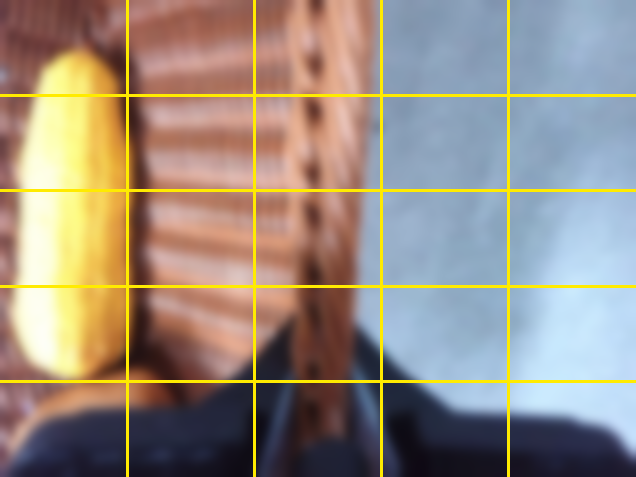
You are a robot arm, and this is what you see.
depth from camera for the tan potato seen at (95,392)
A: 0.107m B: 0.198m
B
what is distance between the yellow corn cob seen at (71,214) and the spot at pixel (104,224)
0.013m.
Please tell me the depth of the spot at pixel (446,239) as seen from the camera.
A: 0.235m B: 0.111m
A
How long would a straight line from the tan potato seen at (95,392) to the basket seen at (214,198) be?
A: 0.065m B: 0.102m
B
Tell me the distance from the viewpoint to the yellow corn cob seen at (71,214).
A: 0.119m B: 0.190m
B
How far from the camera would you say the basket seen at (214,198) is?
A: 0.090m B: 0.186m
B
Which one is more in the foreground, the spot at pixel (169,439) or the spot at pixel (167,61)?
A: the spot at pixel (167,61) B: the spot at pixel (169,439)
B
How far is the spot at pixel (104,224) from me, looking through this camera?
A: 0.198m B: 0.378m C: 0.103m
A
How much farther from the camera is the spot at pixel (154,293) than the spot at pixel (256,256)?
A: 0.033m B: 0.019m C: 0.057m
A
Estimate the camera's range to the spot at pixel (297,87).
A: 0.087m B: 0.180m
A
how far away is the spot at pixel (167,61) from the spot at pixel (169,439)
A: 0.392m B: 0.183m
B
